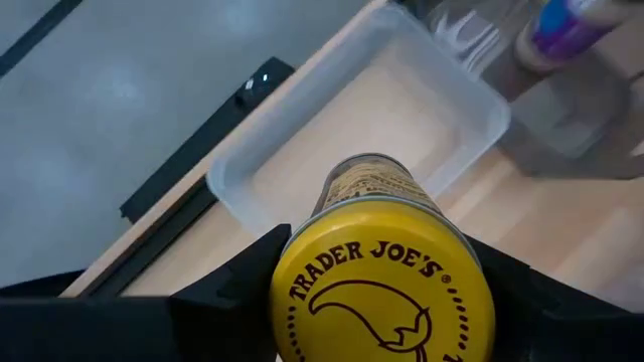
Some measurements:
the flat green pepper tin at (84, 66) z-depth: can't see any flat green pepper tin
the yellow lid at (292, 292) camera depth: 6.8 cm
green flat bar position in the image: green flat bar not visible
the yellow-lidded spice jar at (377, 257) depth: 6.4 cm
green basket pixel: not found
